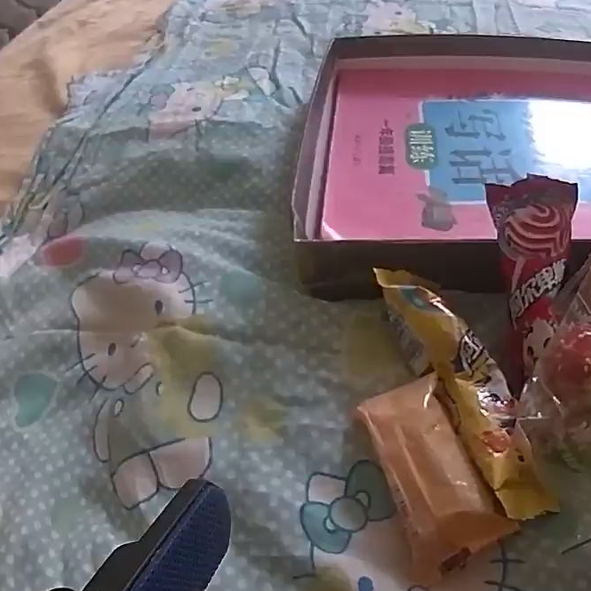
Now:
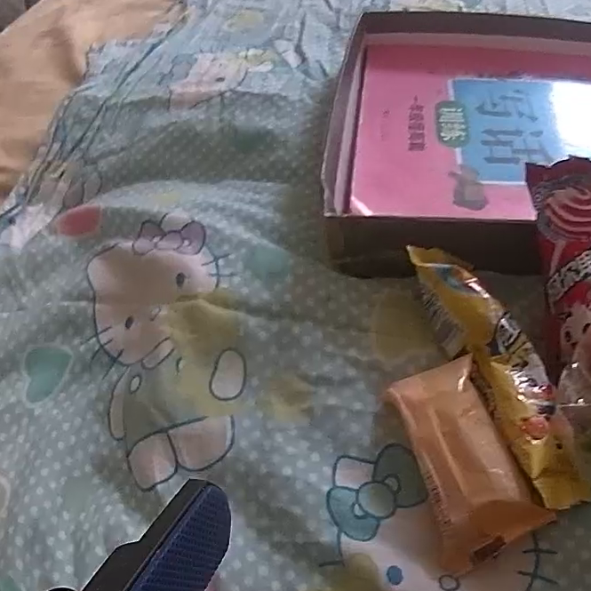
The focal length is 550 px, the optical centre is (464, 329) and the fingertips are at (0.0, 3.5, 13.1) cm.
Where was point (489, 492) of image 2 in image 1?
[454, 505]
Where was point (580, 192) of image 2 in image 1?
[539, 210]
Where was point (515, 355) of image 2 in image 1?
[479, 371]
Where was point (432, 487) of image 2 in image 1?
[399, 500]
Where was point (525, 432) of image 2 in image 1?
[488, 445]
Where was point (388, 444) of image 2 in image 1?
[358, 460]
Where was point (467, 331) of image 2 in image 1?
[433, 349]
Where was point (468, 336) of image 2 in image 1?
[433, 354]
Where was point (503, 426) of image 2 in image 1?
[467, 440]
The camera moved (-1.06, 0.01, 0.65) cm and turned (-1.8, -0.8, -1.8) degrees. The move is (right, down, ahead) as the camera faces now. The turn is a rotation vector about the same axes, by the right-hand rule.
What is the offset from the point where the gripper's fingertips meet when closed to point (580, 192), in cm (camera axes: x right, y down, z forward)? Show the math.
Same point in image 1: (539, 210)
Lens distortion: too large to triangulate
Estimated depth ≈ 21.0 cm
Right of the camera ≈ 4.6 cm
Down from the camera ≈ -5.4 cm
From the fingertips = (right, down, depth) − fingertips = (4.6, -5.4, 21.0) − (0.0, 3.5, 13.1) = (4.6, -8.9, 7.9) cm
Between the fingers? no
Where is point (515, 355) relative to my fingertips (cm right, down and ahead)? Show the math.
Same point in image 1: (479, 371)
Lens distortion: small
Corrected for the turn = (479, 371) rotated by (1.8, 0.8, 1.8) degrees = (486, 354)
Shift in x = 486 − 515 = -29 px
Pixels from centre = 486 − 464 = 22 px
Depth = (focal length × move right − pixels from centre × move ahead) ÷ shift = (550 × (-1.06) − 22 × 0.65) ÷ (-29) = (-583 − 14.3) ÷ (-29) = -597.3 ÷ (-29) = 20.6 cm
Right of the camera = (x − centre x) × depth ÷ focal length = (515 − 464) × 20.6 ÷ 550 = 1.9 cm
Down from the camera = (y − centre y) × depth ÷ focal length = (355 − 329) × 20.6 ÷ 550 = 1.0 cm
From the fingertips = (right, down, depth) − fingertips = (1.9, 1.0, 20.6) − (0.0, 3.5, 13.1) = (1.9, -2.5, 7.5) cm
Between the fingers? no
